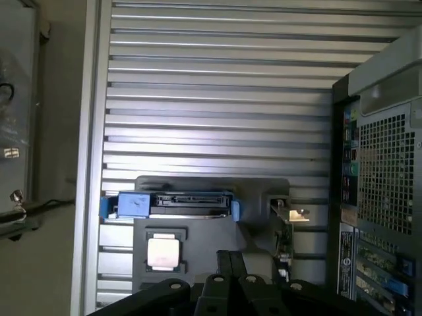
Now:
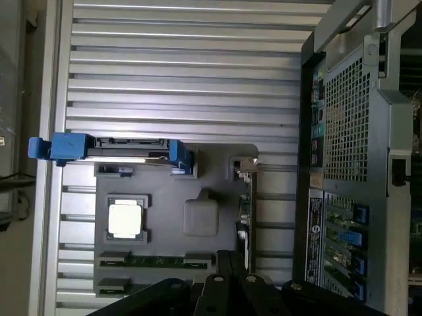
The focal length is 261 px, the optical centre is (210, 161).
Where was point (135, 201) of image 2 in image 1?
[173, 235]
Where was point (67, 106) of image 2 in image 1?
[104, 141]
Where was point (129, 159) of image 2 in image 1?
[190, 216]
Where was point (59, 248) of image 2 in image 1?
[98, 278]
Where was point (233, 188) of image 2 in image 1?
[267, 222]
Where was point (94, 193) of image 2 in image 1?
[132, 225]
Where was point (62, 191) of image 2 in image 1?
[100, 223]
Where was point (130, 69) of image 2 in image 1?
[165, 105]
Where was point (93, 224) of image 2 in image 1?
[131, 255]
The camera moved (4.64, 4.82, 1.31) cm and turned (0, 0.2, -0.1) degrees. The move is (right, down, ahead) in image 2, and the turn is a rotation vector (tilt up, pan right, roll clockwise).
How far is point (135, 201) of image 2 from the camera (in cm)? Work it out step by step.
Same point in image 1: (173, 235)
Lens distortion: small
With the camera's turn undone = (173, 235) rotated by (0, -0.2, 0.1) degrees = (172, 235)
Parallax in x = 172 - 135 = 37 px
Pixels from centre = 172 - 210 = -38 px
Depth = (focal length · move right - pixels from centre · move ahead) / parallax = (261 · 4.64 - (-38) · 1.31) / 37 = (1211.04 - (-49.78)) / 37 = 1260.82 / 37 = 34.1 cm
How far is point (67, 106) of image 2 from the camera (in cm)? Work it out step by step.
Same point in image 1: (104, 141)
Lens distortion: small
With the camera's turn undone = (104, 141) rotated by (0, -0.2, 0.1) degrees = (103, 141)
Parallax in x = 103 - 67 = 36 px
Pixels from centre = 103 - 210 = -107 px
Depth = (focal length · move right - pixels from centre · move ahead) / parallax = (261 · 4.64 - (-107) · 1.31) / 36 = (1211.04 - (-140.17)) / 36 = 1351.21 / 36 = 37.5 cm
